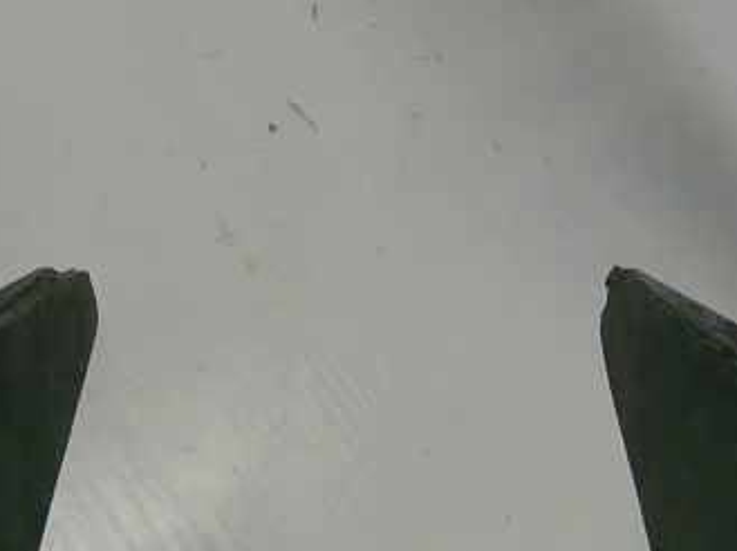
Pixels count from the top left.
Question: How far away does the point at (572, 113) sit from the point where this was shot?
A: 0.43 m B: 0.21 m
Answer: A

Question: Is the point at (160, 518) at less than 0.1 m from the camera?
A: Yes B: No
Answer: B

Question: How far is the point at (52, 25) from me, looking through this camera?
A: 0.29 m B: 0.62 m
Answer: A

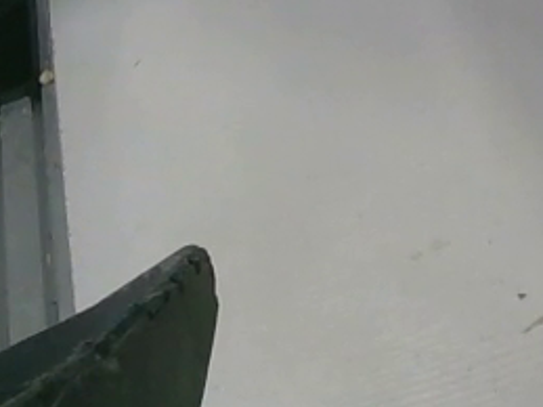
Question: How far away does the point at (200, 324) sit from the point where this was shot?
A: 0.14 m B: 0.04 m C: 0.07 m
Answer: A

Question: Is the point at (334, 380) at less than 0.3 m from the camera?
A: Yes B: No
Answer: B

Question: How far is the point at (541, 206) from me, looking through this camera?
A: 1.17 m B: 0.42 m C: 0.70 m
Answer: B

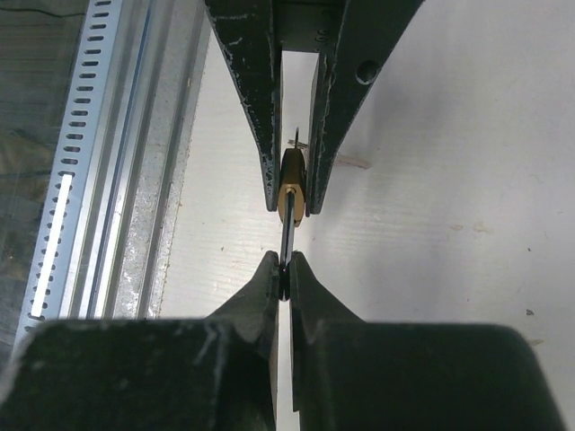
Question: How far away does the point at (52, 313) sit from the point where this was shot?
A: 0.28 m B: 0.57 m C: 1.18 m
Answer: A

Question: Is the point at (175, 29) at less than 0.1 m from the camera?
A: Yes B: No
Answer: B

Question: How far is the point at (269, 23) from me, looking through this camera?
A: 0.03 m B: 0.19 m C: 0.10 m D: 0.05 m
Answer: C

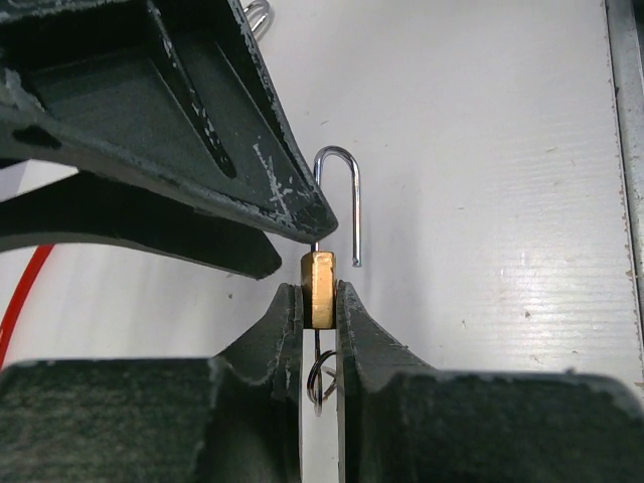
Question: How far away does the point at (435, 286) sit from the point where this was shot?
A: 0.29 m B: 0.42 m C: 0.59 m D: 0.21 m
Answer: D

Question: Is the point at (40, 111) at less than 0.13 m from the camera?
A: No B: Yes
Answer: B

Question: How far is the point at (499, 337) from me, looking through this camera?
A: 0.10 m B: 0.18 m
Answer: B

